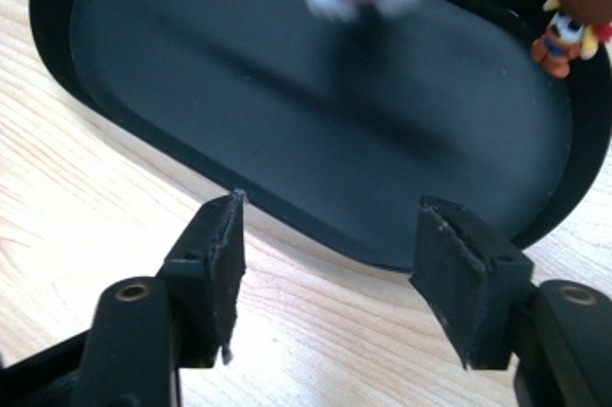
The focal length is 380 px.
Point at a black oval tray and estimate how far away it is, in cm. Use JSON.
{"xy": [344, 118], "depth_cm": 19.8}
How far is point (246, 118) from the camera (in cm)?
20.6
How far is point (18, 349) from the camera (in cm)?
20.8
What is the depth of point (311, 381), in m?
0.18
